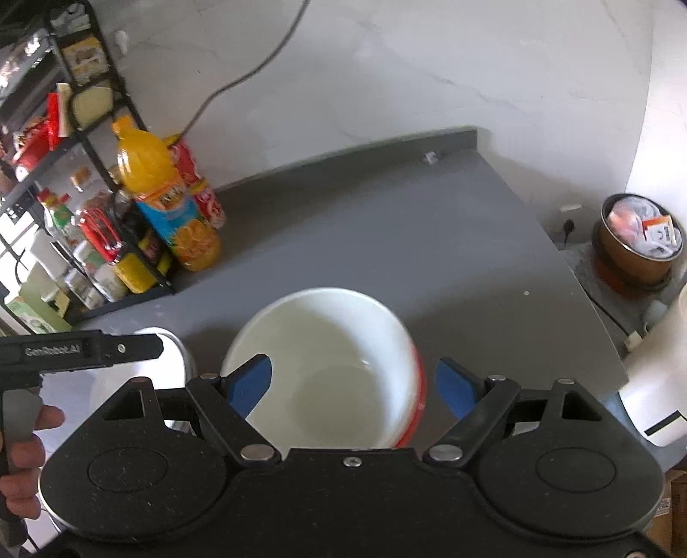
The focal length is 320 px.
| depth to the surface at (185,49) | 37.3 cm |
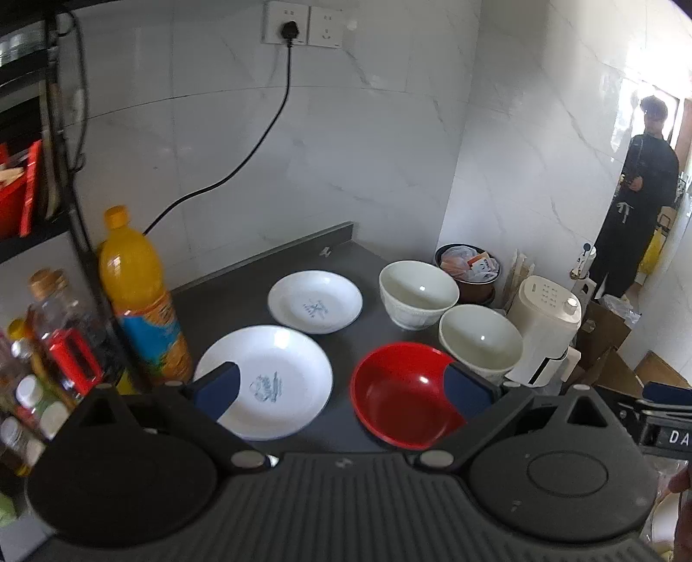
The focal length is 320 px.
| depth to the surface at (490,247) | 115.5 cm |
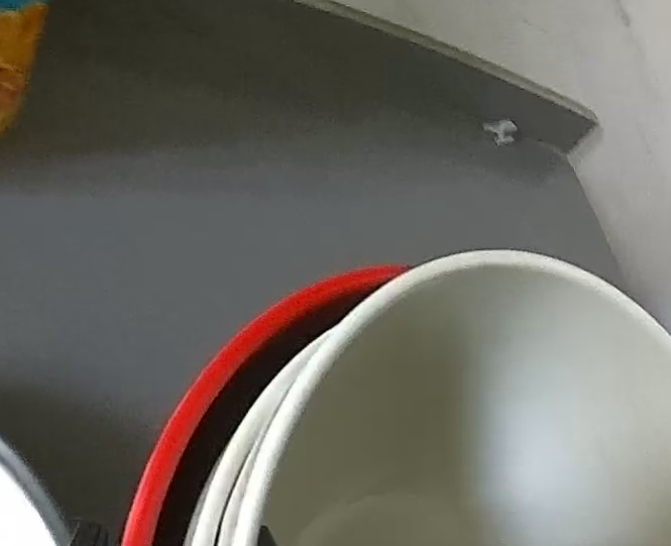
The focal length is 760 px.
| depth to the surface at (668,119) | 72.8 cm |
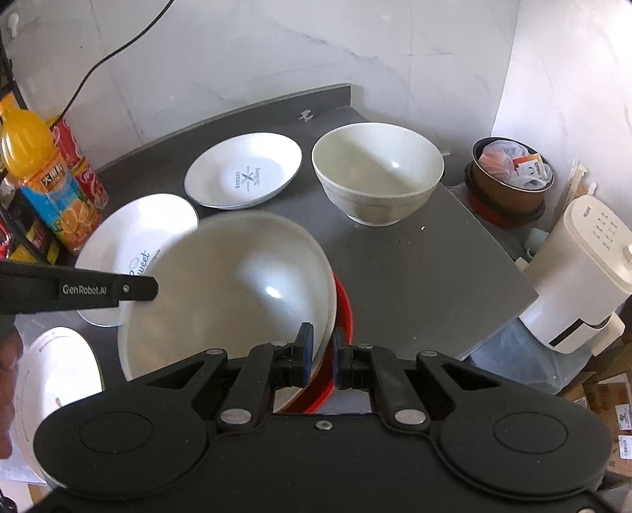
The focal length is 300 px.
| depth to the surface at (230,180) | 42.9 cm |
